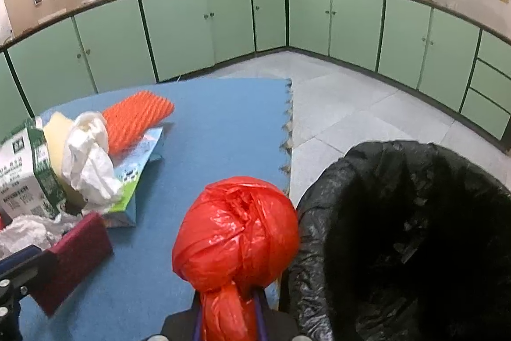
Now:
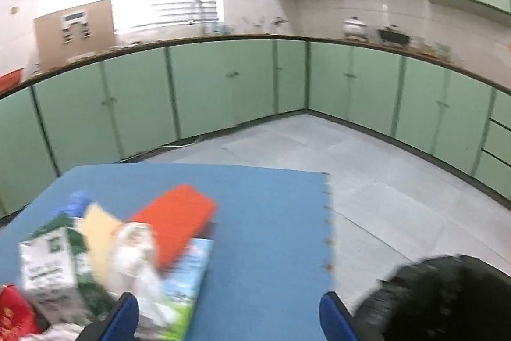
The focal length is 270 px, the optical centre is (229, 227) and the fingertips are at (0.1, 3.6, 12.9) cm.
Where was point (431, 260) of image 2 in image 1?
[397, 142]
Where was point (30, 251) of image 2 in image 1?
out of view
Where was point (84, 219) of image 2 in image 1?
[46, 125]
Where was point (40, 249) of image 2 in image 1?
[6, 152]
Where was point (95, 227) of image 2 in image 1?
[55, 128]
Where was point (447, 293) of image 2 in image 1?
[418, 179]
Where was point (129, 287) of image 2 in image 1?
[79, 166]
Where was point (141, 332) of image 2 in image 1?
[93, 208]
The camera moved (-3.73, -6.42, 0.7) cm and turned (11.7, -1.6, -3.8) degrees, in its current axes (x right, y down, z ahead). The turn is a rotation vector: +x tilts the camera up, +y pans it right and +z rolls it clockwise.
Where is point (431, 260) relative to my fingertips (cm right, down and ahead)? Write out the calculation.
In image 1: (397, 142)
Lens distortion: too large to triangulate
Depth ~ 23.4 cm
Right of the camera ~ 22.3 cm
Down from the camera ~ 3.6 cm
Offset = (right, down, depth) - fingertips = (22.3, 3.6, 23.4) - (0.1, 3.6, 12.9) = (22.2, 0.0, 10.5) cm
Between the fingers? no
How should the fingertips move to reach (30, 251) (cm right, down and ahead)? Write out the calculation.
In image 1: out of view, so can't triangulate
Depth ~ 18.6 cm
Right of the camera ~ -17.4 cm
Down from the camera ~ 2.1 cm
Offset = (right, down, depth) - fingertips = (-17.4, 2.1, 18.6) - (0.1, 3.6, 12.9) = (-17.5, -1.5, 5.7) cm
Between the fingers? no
